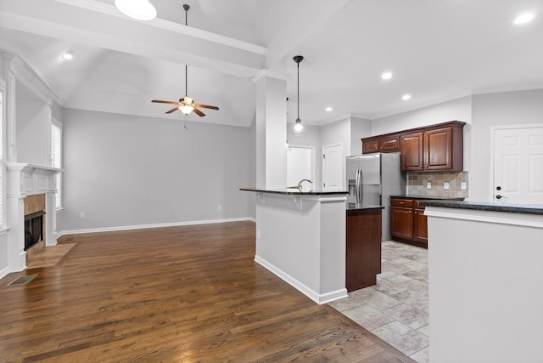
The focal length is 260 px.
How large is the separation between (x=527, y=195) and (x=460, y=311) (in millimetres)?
4189

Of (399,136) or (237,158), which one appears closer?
(399,136)

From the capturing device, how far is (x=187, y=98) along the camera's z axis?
13.2 feet

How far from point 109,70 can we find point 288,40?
4182mm

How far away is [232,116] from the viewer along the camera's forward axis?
722 centimetres

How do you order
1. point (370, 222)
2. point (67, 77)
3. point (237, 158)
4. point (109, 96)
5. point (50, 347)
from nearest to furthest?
point (50, 347) → point (370, 222) → point (67, 77) → point (109, 96) → point (237, 158)

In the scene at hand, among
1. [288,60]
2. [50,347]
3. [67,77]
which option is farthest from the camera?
[67,77]

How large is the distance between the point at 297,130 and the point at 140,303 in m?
3.01

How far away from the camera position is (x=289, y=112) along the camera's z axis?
21.1 feet

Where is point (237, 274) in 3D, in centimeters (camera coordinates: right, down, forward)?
(-45, 120, 340)

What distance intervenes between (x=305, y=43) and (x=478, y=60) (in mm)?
2366

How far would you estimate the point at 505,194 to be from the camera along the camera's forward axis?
14.3 feet

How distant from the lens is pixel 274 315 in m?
2.35

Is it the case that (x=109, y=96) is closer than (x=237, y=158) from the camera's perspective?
Yes

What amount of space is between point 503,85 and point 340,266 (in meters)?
4.21

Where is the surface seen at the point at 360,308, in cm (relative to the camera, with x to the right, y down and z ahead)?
(85, 121, 251)

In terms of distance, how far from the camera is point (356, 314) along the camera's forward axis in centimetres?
239

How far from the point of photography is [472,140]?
463cm

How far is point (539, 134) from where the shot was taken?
4.19m

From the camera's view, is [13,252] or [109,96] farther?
[109,96]

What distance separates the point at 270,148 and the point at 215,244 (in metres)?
2.29

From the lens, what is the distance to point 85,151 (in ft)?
19.3

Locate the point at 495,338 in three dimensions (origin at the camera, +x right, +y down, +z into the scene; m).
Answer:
(1.12, 0.79, 1.31)
